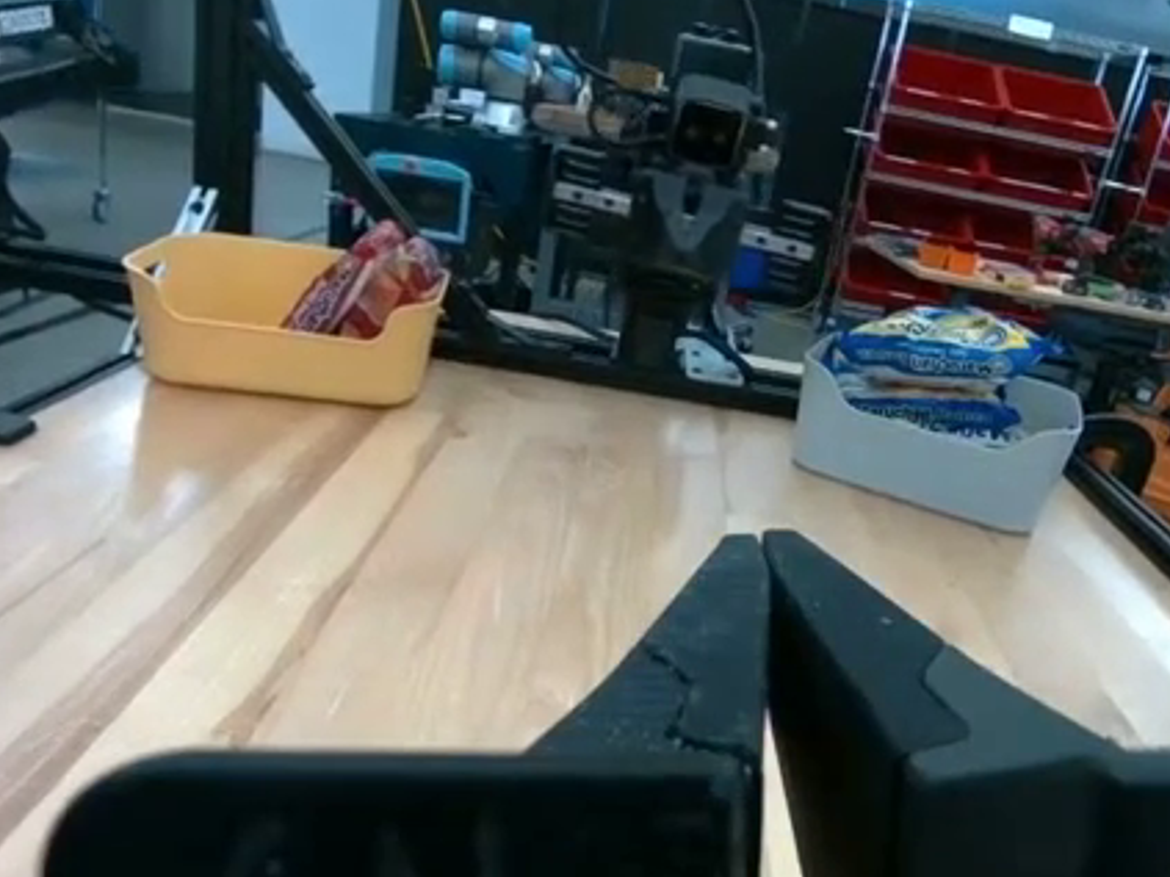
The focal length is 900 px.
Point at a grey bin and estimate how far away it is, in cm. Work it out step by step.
Pixel: (980, 482)
Endpoints: (798, 411), (1064, 464)
Size in the image = √((1064 − 798)² + (464 − 411)²) = 271 px
Physical size ≈ 18.0 cm
Depth = focal length × physical size / size in the image = 900 × 18.0 / 271 = 59.8 cm
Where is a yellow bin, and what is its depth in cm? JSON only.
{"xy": [217, 297], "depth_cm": 67.2}
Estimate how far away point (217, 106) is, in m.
0.676
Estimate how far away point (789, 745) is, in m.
0.088
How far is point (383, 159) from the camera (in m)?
2.538
